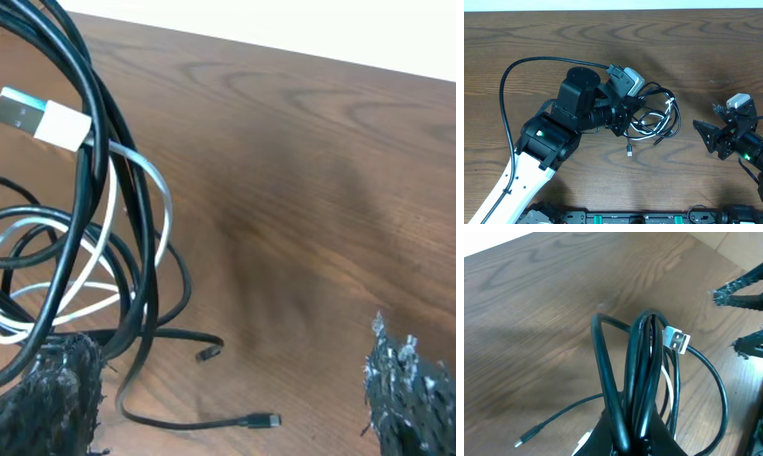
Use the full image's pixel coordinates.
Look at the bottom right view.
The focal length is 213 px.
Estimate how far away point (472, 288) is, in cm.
44.8
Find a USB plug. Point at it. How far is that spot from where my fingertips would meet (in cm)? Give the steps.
Where the fingertips would meet: pixel (629, 413), depth ≈ 9.5 cm
USB plug: pixel (678, 341), depth ≈ 13.8 cm
Forward = object depth - fingertip depth = 13.8 - 9.5 = 4.3 cm
Right of the fingertips ≈ 3.1 cm
Down from the fingertips ≈ -3.2 cm
Straight-line distance = √(forward² + right² + down²) = √(4.3² + 3.1² + (-3.2)²) = 6.2 cm
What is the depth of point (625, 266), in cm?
61.7
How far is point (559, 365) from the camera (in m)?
0.409
